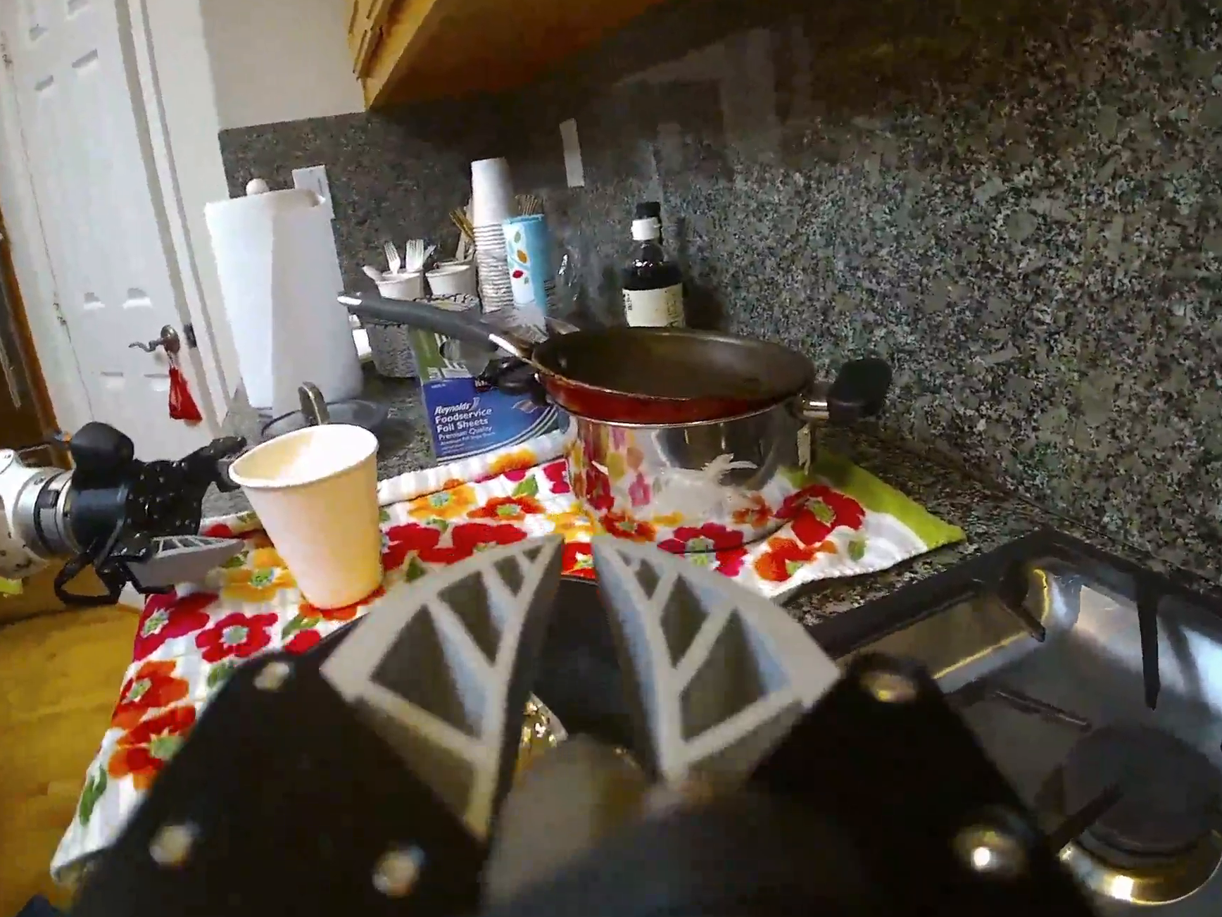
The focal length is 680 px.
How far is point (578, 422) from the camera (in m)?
0.48
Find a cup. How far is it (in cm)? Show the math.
Location: (310, 482)
Edge pixels: (273, 544), (376, 483)
Size in the image = √((376 - 273)² + (544 - 483)²) = 120 px
Actual size ≈ 8.0 cm
Distance from the camera = focal length × actual size / size in the image = 680 × 8.0 / 120 = 45.3 cm
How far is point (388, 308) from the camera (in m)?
0.57
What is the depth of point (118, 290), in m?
1.63
